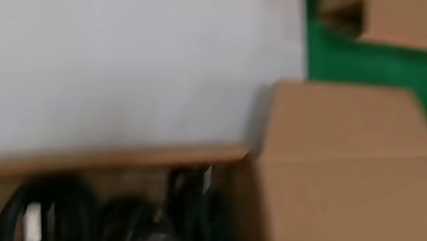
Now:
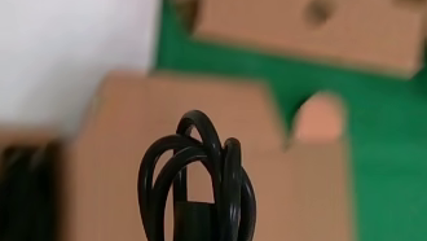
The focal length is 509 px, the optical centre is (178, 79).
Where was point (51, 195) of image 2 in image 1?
[231, 218]
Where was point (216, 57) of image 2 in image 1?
[361, 66]
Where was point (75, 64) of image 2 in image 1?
[230, 80]
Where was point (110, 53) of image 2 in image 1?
[262, 67]
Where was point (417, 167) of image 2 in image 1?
out of view
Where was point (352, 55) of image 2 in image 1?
out of view
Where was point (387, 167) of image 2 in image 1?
out of view
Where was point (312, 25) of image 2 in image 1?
out of view
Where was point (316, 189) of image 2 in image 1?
out of view
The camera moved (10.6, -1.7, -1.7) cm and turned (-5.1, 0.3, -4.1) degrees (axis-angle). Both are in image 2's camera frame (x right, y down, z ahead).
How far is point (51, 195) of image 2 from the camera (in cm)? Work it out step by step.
Same point in image 1: (231, 218)
Lens distortion: small
With the camera's turn undone = (231, 218) rotated by (5.1, -0.3, 4.1) degrees = (219, 174)
Disparity in x = 219 - 51 = 168 px
Pixels from centre = 219 - 178 = 41 px
Depth = (focal length * move right - pixels from centre * move ahead) / disparity = (509 * 10.6 - 41 * (-1.7)) / 168 = (5395.4 - (-69.7)) / 168 = 5465.1 / 168 = 32.5 cm
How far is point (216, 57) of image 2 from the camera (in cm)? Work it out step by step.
Same point in image 1: (361, 66)
Lens distortion: small
With the camera's turn undone = (361, 66) rotated by (5.1, -0.3, 4.1) degrees = (361, 34)
Disparity in x = 361 - 216 = 145 px
Pixels from centre = 361 - 178 = 183 px
Depth = (focal length * move right - pixels from centre * move ahead) / disparity = (509 * 10.6 - 183 * (-1.7)) / 145 = (5395.4 - (-311.1)) / 145 = 5706.5 / 145 = 39.4 cm
